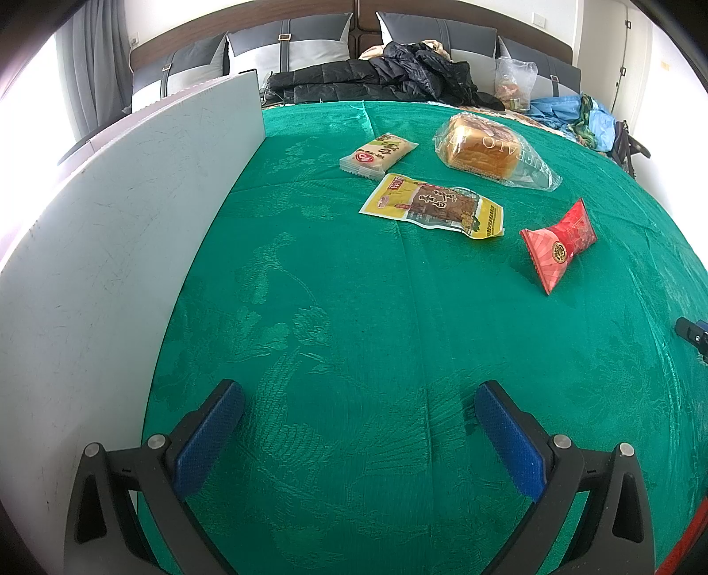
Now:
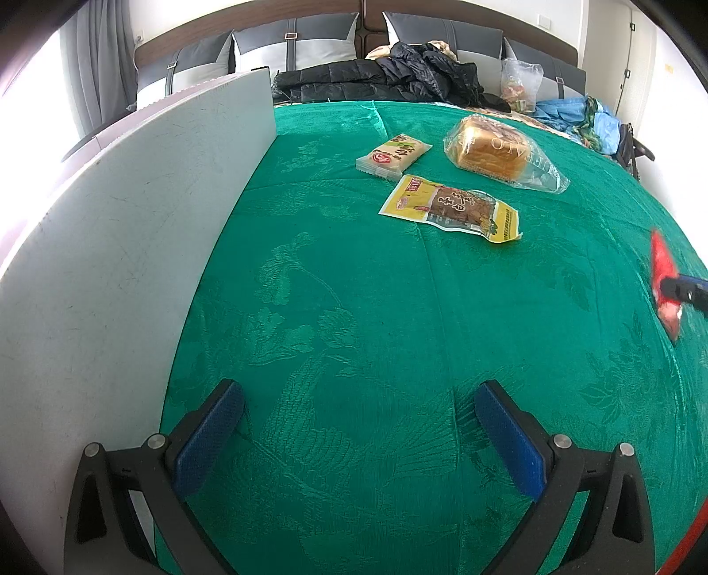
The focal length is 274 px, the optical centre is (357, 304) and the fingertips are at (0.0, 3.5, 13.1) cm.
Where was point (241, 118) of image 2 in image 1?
[227, 122]
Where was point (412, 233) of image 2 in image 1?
[391, 231]
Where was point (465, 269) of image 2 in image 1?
[443, 266]
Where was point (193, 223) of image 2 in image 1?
[177, 225]
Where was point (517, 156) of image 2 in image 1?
[508, 154]
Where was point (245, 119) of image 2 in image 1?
[231, 122]
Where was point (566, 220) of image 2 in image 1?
[554, 216]
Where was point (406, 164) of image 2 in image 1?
[389, 163]
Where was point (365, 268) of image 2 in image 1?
[342, 267]
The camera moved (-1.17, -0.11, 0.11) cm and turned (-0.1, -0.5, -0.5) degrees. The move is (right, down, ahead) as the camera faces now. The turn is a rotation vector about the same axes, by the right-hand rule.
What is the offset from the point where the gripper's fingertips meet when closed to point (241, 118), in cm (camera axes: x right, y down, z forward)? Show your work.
Same point in image 1: (227, 122)
Lens distortion: too large to triangulate
Depth ≈ 18.3 cm
Right of the camera ≈ -10.2 cm
Down from the camera ≈ -16.3 cm
Offset = (right, down, depth) − fingertips = (-10.2, -16.3, 18.3) − (0.0, 3.5, 13.1) = (-10.2, -19.8, 5.2) cm
If I closed now, would that point be between the fingertips? no
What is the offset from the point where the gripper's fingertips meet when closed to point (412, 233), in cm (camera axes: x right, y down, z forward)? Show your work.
Same point in image 1: (391, 231)
Lens distortion: small
Corrected for the turn = (391, 231) rotated by (0.1, 0.5, 0.5) degrees = (394, 231)
Disparity in x = 394 − 412 = -18 px
Pixels from centre = 394 − 357 = 37 px
Depth = (focal length × move right − pixels from centre × move ahead) / disparity = (274 × (-1.17) − 37 × 0.11) / (-18) = (-320.58 − 4.07) / (-18) = -324.65 / (-18) = 18.0 cm
Right of the camera ≈ 3.8 cm
Down from the camera ≈ -4.9 cm
Offset = (right, down, depth) − fingertips = (3.8, -4.9, 18.0) − (0.0, 3.5, 13.1) = (3.8, -8.4, 4.9) cm
If I closed now, would that point be between the fingertips? no
